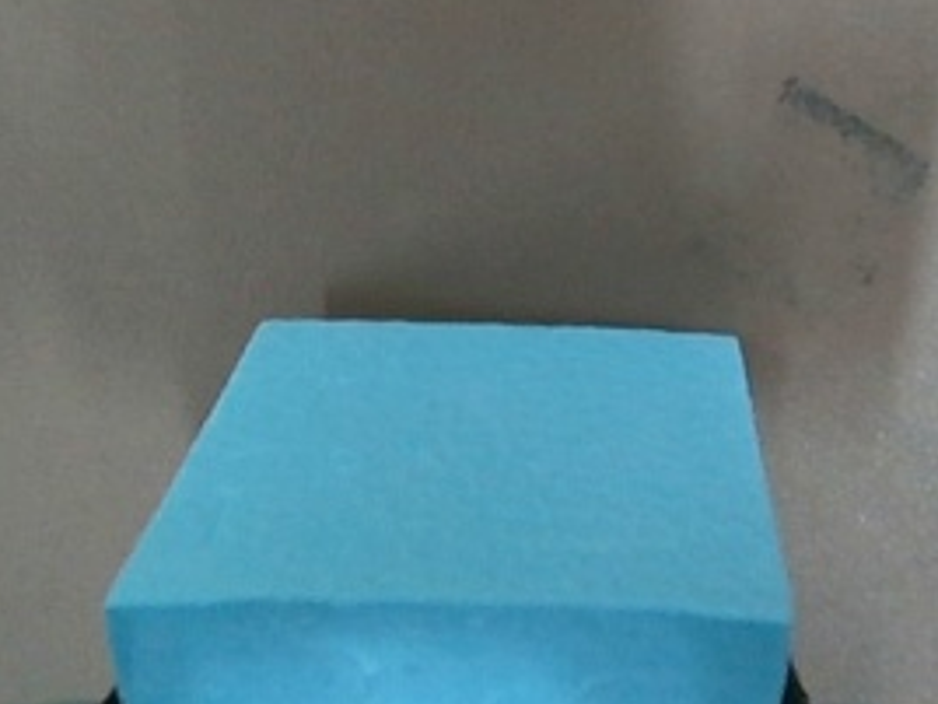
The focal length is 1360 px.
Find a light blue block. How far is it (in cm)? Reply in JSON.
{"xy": [456, 607], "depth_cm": 11.7}
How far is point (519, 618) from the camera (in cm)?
11.7
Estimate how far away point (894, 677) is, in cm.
17.7
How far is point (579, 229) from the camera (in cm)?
16.5
